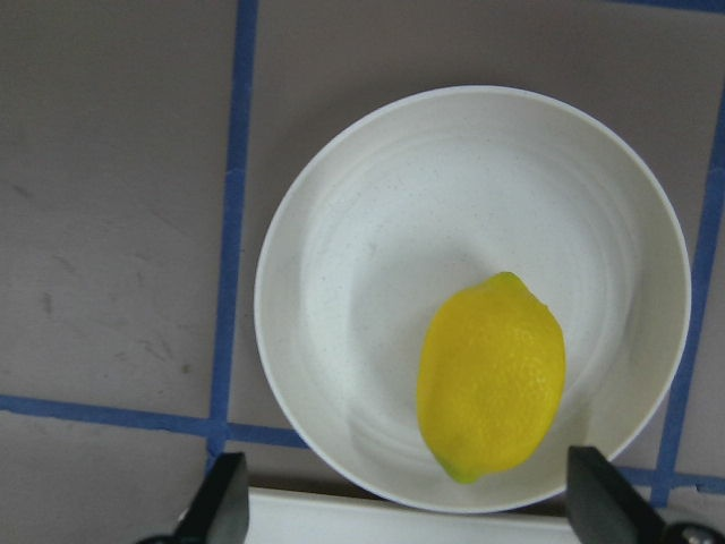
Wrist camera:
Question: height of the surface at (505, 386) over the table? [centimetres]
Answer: 5.9 centimeters

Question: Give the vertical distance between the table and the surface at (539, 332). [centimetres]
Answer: 5.5 centimeters

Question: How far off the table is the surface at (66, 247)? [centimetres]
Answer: 0.0 centimeters

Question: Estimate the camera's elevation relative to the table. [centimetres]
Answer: 26.2 centimeters

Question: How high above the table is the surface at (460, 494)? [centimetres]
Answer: 2.0 centimeters

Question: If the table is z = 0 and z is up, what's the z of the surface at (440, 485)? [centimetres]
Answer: 1.7 centimeters

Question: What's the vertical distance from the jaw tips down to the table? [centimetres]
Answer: 11.2 centimeters

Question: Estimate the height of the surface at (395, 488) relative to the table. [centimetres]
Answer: 2.3 centimeters

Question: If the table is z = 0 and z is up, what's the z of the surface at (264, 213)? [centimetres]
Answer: 0.0 centimeters

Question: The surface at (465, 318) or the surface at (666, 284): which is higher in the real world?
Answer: the surface at (465, 318)

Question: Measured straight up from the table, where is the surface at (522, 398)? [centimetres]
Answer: 6.1 centimeters

